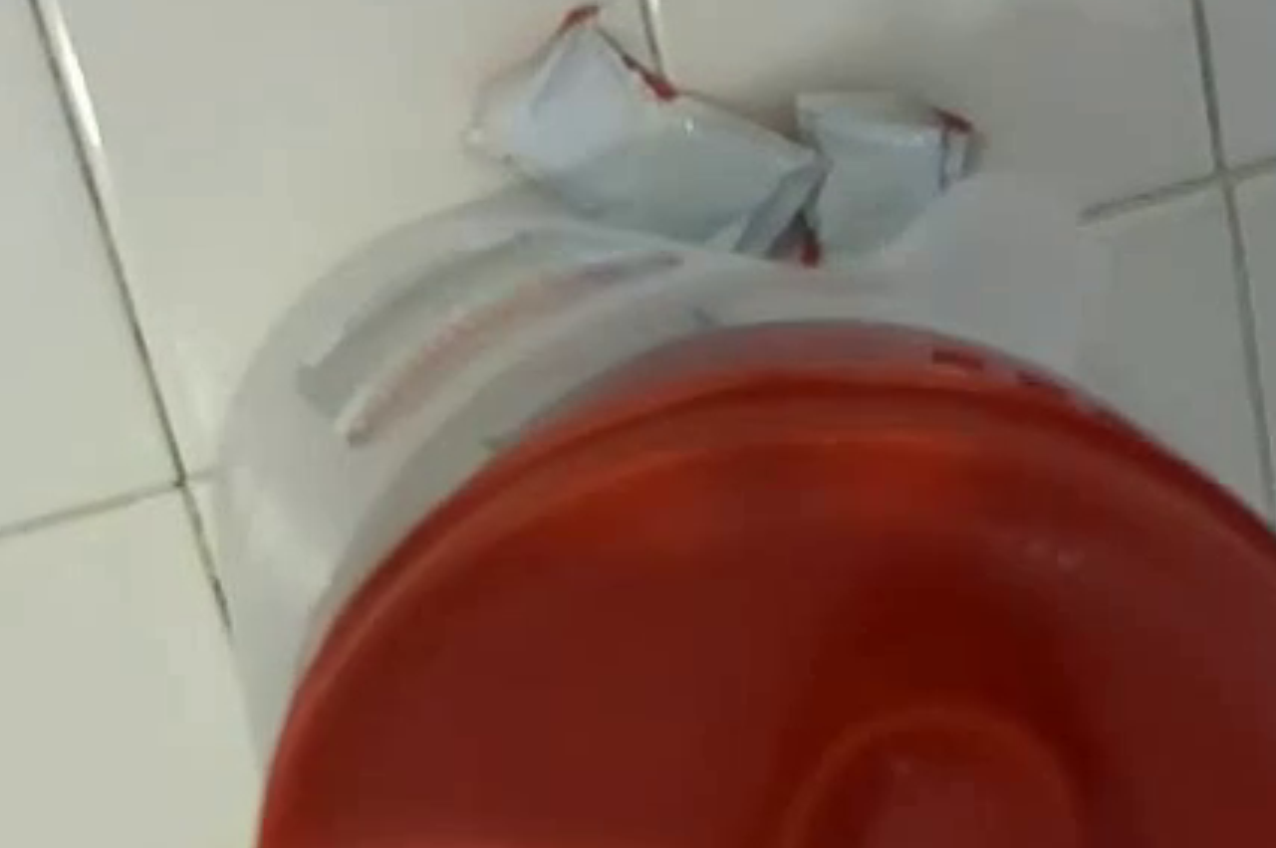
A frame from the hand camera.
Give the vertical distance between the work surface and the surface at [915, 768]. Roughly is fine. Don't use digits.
two hundred sixty-two millimetres
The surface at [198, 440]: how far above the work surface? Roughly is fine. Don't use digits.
zero millimetres
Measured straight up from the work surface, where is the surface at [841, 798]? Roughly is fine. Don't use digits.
two hundred fifty-nine millimetres
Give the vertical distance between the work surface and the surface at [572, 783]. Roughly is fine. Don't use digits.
two hundred forty-seven millimetres
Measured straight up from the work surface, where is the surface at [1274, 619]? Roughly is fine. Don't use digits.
two hundred fifty-seven millimetres
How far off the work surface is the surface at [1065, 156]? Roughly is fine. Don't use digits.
zero millimetres
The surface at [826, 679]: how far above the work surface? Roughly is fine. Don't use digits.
two hundred fifty-three millimetres
